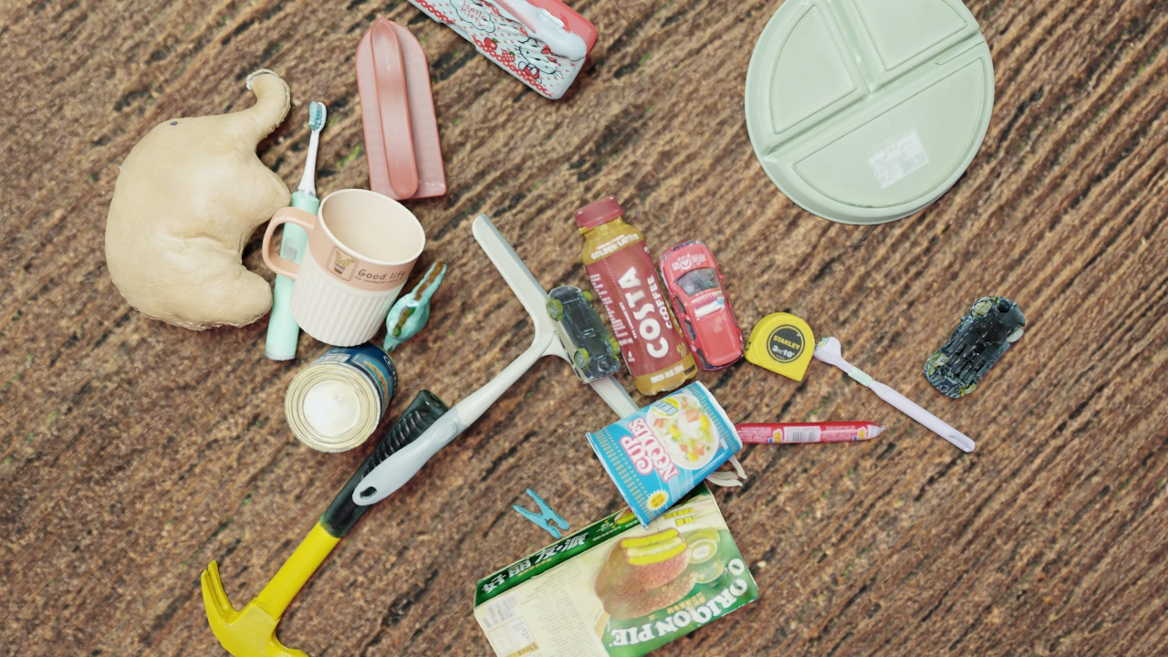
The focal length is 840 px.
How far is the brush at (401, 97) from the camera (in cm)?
69.3
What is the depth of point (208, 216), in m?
0.649
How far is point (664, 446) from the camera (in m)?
0.674
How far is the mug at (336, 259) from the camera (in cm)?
67.8
